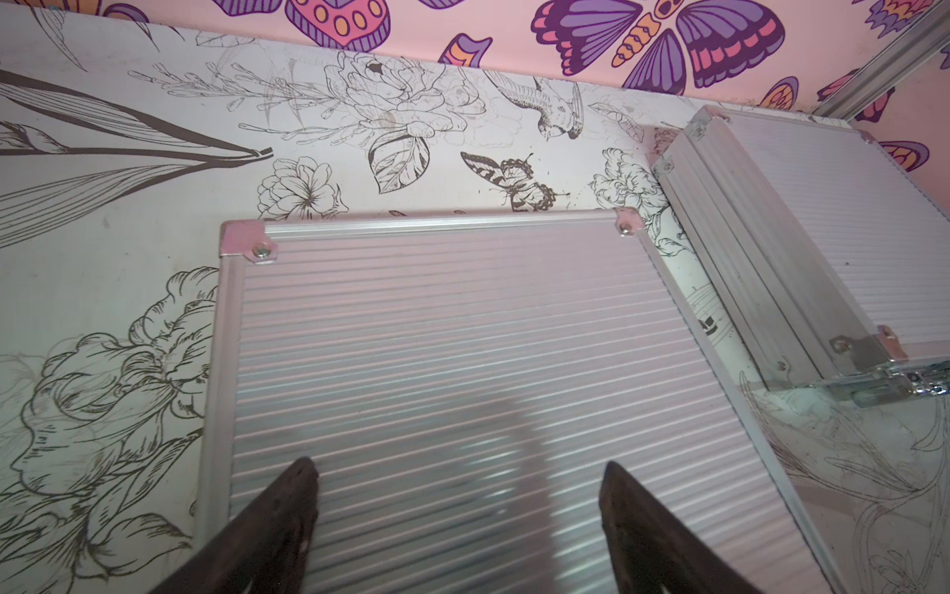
Operator: Tell me the up/down offset of the case at column 466, row 357 relative to the end effector's line of sight in the wrist image. Roughly is fine.
Robot: up: 1 centimetre
Operator: How far must you still advance to be level with the case at column 466, row 357? Roughly is fine.
Robot: 4 centimetres
